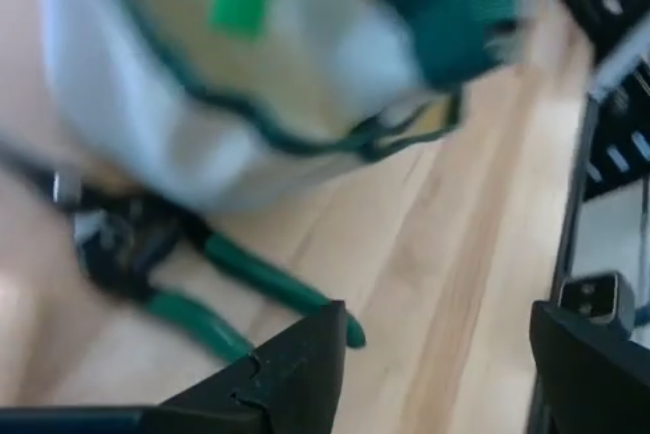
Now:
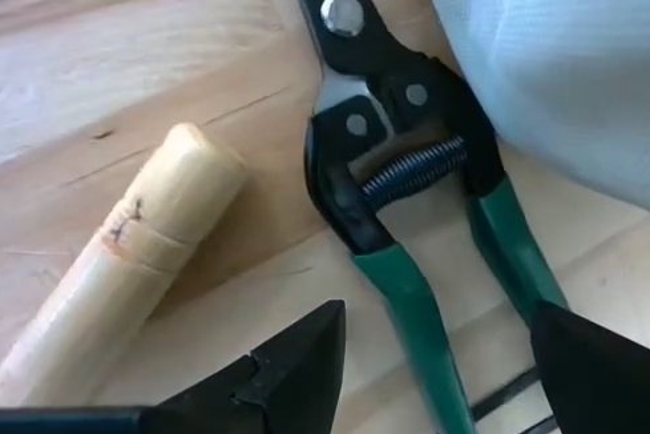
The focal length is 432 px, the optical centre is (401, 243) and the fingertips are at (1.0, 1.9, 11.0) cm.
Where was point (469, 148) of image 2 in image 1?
[184, 222]
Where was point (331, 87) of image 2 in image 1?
[81, 223]
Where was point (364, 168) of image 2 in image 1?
[128, 258]
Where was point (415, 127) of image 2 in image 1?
[144, 226]
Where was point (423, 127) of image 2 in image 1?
[149, 224]
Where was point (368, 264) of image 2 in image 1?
[157, 307]
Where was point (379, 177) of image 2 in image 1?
[137, 261]
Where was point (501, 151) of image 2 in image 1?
[209, 219]
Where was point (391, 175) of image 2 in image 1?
[144, 256]
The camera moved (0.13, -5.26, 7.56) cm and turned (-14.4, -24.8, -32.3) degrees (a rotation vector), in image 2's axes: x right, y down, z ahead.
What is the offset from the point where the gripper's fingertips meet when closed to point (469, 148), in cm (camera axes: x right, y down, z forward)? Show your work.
Match in image 1: (184, 222)
Lens distortion: small
With the camera's turn undone = (184, 222) rotated by (14.4, 24.8, 32.3) degrees = (444, 60)
Shift in y = 60 - 148 = -88 px
Pixels from centre = 60 - 243 = -183 px
Depth = (focal length × move down - pixels from centre × move ahead) / shift = (432 × (-5.26) - (-183) × 7.56) / (-88) = (-2272.32 - (-1383.48)) / (-88) = -888.84 / (-88) = 10.1 cm
Right of the camera = (x - centre x) × depth / focal length = (469 - 401) × 10.1 / 432 = 1.6 cm
Down from the camera = (y - centre y) × depth / focal length = (148 - 243) × 10.1 / 432 = -2.2 cm
From the fingertips = (right, down, depth) - fingertips = (1.6, -2.2, 10.1) - (1.0, 1.9, 11.0) = (0.6, -4.1, -0.9) cm
Is that point where the fingertips would close? no
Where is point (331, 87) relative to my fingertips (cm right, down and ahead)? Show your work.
Match in image 1: (81, 223)
Lens distortion: small
With the camera's turn undone = (81, 223) rotated by (14.4, 24.8, 32.3) degrees = (370, 21)
Shift in y = 21 - 87 = -66 px
Pixels from centre = 21 - 243 = -222 px
Depth = (focal length × move down - pixels from centre × move ahead) / shift = (432 × (-5.26) - (-222) × 7.56) / (-66) = (-2272.32 - (-1678.32)) / (-66) = -594 / (-66) = 9.0 cm
Right of the camera = (x - centre x) × depth / focal length = (331 - 401) × 9.0 / 432 = -1.5 cm
Down from the camera = (y - centre y) × depth / focal length = (87 - 243) × 9.0 / 432 = -3.2 cm
From the fingertips = (right, down, depth) - fingertips = (-1.5, -3.2, 9.0) - (1.0, 1.9, 11.0) = (-2.5, -5.1, -2.0) cm
Is that point where the fingertips would close? no
